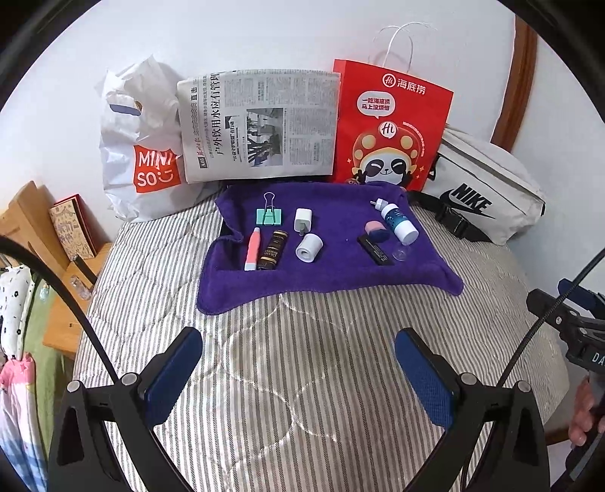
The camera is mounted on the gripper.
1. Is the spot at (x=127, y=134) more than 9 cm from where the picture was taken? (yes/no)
yes
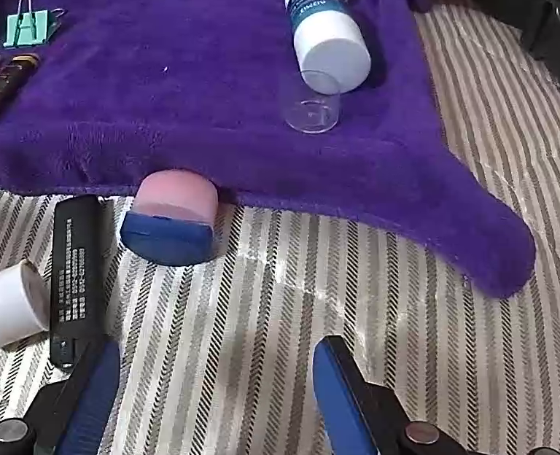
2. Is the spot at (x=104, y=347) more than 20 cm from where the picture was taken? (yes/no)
no
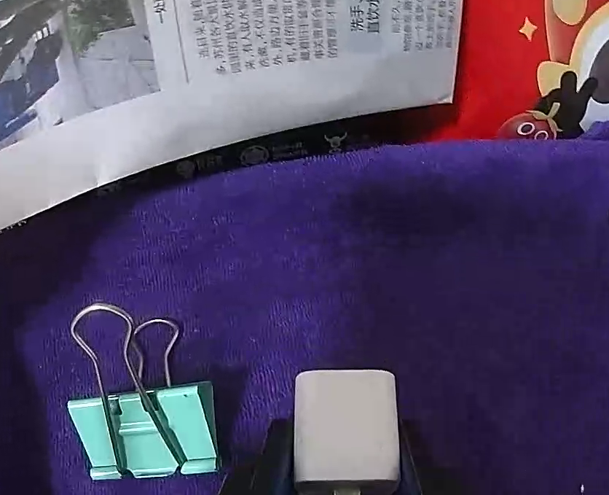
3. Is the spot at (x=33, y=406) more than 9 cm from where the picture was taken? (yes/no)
yes
